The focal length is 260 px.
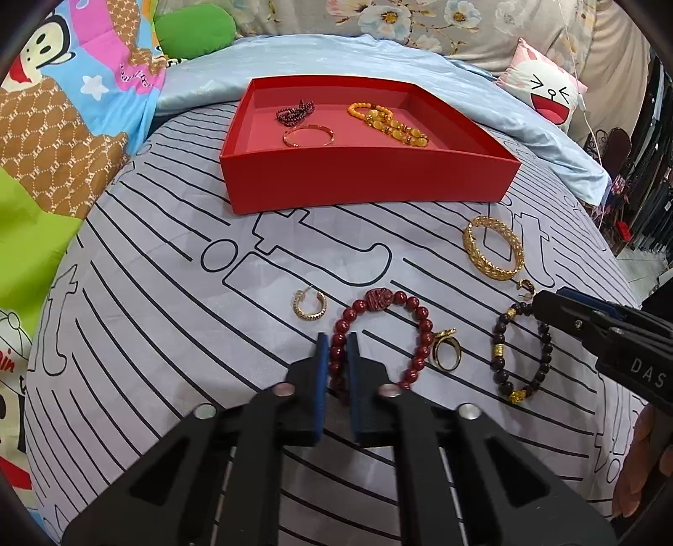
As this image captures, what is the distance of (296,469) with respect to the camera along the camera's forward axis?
92mm

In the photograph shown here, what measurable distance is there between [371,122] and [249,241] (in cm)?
22.7

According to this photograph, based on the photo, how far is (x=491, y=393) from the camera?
0.117m

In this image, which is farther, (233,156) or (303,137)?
(303,137)

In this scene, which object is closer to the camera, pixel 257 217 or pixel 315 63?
pixel 257 217

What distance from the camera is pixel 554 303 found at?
11.1cm

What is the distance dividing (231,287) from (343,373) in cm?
8.0

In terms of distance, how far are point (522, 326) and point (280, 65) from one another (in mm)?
535

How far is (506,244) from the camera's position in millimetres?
184

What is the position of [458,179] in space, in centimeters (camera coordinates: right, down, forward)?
(9.8, -7.5, 18.1)

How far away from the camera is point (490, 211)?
0.675 ft

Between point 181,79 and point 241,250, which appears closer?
point 241,250

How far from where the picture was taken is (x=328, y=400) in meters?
0.114

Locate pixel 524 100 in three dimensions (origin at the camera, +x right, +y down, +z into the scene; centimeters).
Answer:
(76.6, -70.5, 66.2)

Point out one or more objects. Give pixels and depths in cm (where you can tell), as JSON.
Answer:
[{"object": "gold ring", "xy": [446, 355]}, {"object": "red bead bracelet", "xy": [414, 309]}, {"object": "dark chain", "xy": [295, 114]}, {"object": "thin bangle", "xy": [309, 137]}, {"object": "red tray", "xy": [366, 181], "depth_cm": 17.1}]

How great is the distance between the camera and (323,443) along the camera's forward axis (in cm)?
10.1

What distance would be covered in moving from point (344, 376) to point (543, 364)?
0.134m

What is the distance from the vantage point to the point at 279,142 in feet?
0.782
